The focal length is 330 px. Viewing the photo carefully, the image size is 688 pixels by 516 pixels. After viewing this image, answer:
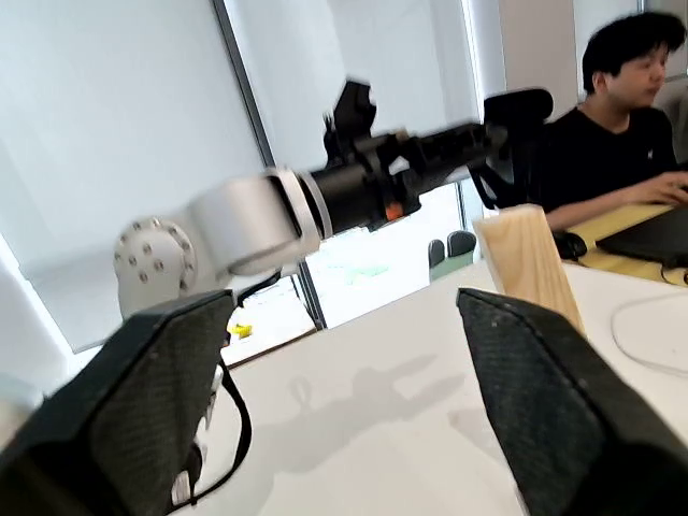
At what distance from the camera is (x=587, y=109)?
3.261 ft

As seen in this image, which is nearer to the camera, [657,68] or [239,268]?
[239,268]

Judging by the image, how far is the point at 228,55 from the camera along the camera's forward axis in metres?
1.209

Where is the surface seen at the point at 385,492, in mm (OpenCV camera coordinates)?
(38, 197, 300)

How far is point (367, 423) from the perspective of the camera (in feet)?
1.249

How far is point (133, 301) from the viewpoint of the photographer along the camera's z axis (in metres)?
0.193

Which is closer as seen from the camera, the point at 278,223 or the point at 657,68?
the point at 278,223

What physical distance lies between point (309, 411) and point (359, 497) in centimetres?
14.0

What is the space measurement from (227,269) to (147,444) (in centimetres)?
13.9

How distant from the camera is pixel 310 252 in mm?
203

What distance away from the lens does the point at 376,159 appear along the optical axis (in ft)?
0.731

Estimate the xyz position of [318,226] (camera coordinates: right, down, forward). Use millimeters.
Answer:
(-16, -33, 209)

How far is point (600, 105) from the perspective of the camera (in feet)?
3.171

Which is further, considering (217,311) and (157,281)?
(157,281)

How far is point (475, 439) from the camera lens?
0.324 meters

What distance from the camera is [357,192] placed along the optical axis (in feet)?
0.716

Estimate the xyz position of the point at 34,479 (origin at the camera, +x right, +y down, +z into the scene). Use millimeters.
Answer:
(-43, 28, 44)

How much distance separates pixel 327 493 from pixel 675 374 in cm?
36.7

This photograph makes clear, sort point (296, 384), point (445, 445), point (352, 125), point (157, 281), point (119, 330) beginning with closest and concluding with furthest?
1. point (119, 330)
2. point (157, 281)
3. point (352, 125)
4. point (445, 445)
5. point (296, 384)

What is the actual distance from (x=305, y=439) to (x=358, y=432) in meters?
0.063

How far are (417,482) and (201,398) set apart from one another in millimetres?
288

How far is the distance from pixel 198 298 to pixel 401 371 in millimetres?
398

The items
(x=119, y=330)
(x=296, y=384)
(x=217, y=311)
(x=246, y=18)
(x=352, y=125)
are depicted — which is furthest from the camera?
(x=246, y=18)
